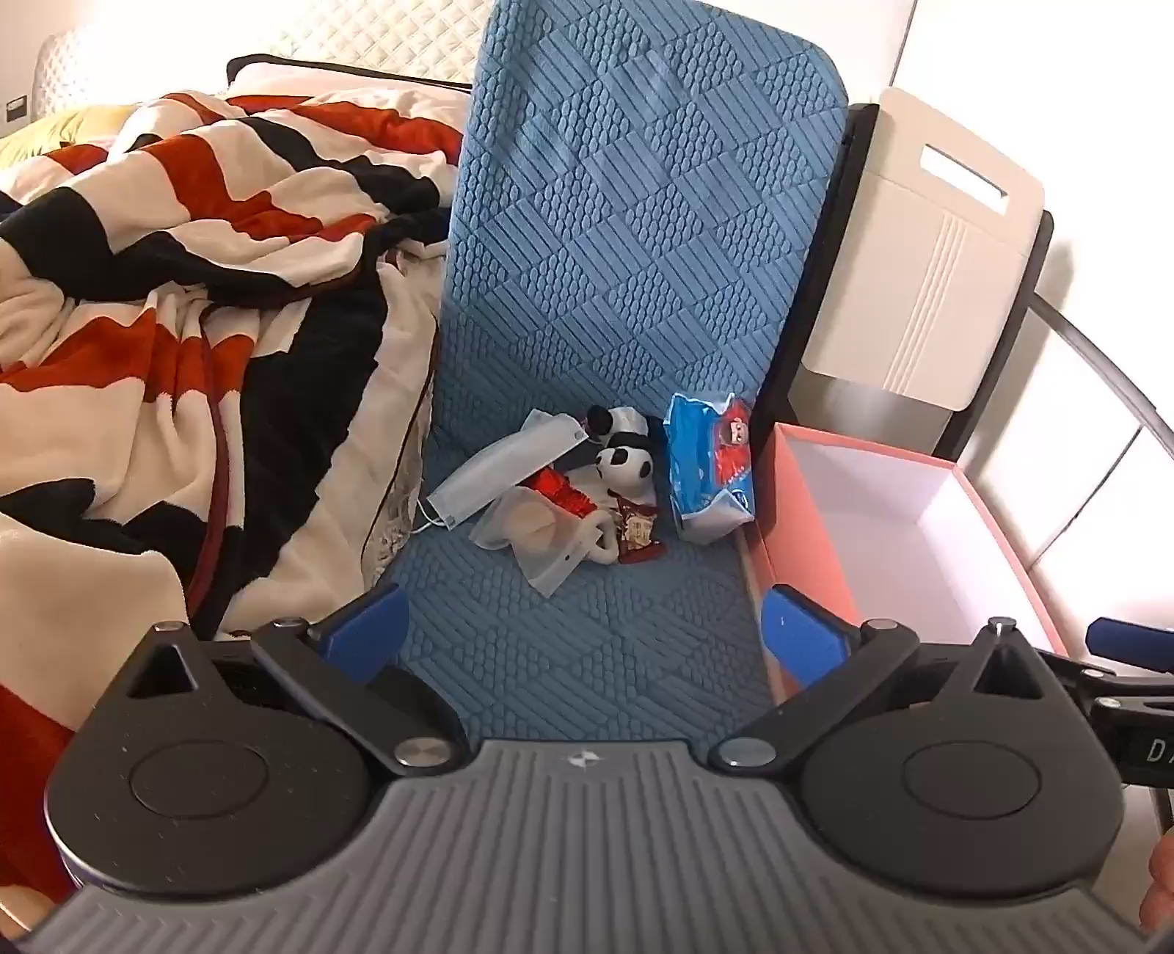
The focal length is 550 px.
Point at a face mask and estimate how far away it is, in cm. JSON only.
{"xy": [544, 439], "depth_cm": 57.4}
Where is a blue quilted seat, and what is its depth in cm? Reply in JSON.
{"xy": [650, 153], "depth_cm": 45.3}
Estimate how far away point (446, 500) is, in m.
0.532
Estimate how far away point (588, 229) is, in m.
0.496
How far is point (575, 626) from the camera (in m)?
0.477
